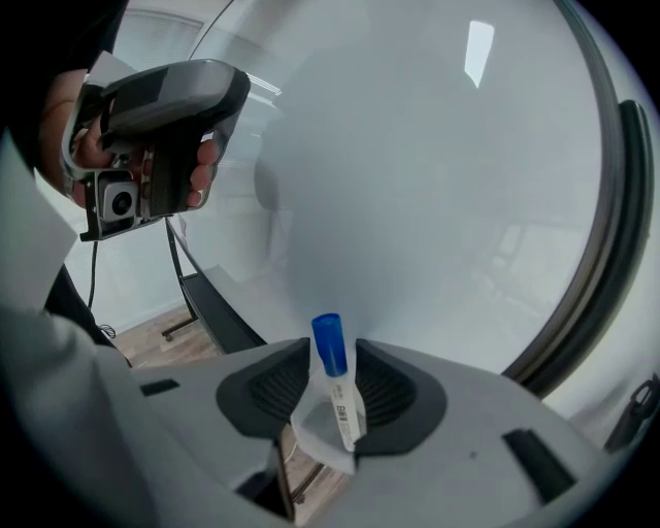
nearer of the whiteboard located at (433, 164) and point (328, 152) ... whiteboard located at (433, 164)
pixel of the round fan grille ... Can't see any round fan grille.
